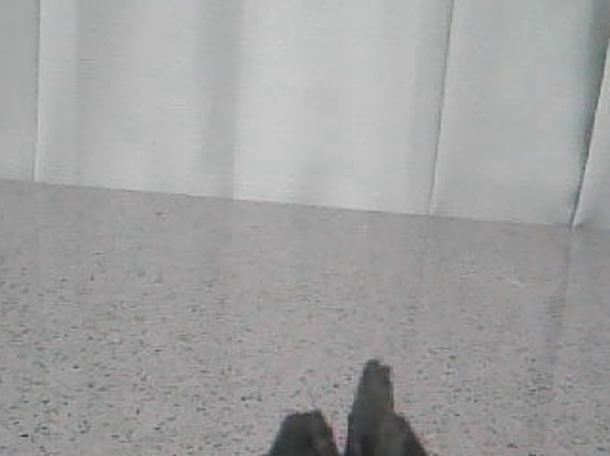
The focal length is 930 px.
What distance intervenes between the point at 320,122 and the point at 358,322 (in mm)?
273

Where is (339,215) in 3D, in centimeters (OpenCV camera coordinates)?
(2.7, -1.0, 72.2)

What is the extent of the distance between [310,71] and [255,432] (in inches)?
16.20

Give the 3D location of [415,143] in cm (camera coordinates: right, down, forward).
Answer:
(8.7, -6.7, 73.3)

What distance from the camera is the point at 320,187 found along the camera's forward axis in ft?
2.46

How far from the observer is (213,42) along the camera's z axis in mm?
725

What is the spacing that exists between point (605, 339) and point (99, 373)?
0.874 ft

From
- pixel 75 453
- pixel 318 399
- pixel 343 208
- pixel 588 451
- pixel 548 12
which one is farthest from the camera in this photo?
pixel 343 208

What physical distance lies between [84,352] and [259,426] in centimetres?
10.5

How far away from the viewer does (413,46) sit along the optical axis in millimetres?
712

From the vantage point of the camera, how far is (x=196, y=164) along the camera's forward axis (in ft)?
2.46

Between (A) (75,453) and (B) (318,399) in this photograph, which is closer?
(A) (75,453)

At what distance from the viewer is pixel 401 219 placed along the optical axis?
73.0 cm

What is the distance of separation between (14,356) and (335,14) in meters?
0.39

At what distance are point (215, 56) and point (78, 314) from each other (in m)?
0.30

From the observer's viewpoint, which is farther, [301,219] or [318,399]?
[301,219]

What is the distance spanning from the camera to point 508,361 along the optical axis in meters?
0.46

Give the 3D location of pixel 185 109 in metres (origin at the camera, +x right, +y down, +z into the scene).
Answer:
(-0.093, -0.092, 0.739)

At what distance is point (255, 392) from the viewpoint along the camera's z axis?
403 millimetres

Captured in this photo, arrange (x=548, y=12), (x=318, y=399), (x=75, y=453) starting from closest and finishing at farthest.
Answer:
(x=75, y=453) < (x=318, y=399) < (x=548, y=12)

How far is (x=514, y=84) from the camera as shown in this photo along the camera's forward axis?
714 millimetres

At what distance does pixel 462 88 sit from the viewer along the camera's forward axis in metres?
0.72

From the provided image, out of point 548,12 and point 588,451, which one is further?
point 548,12
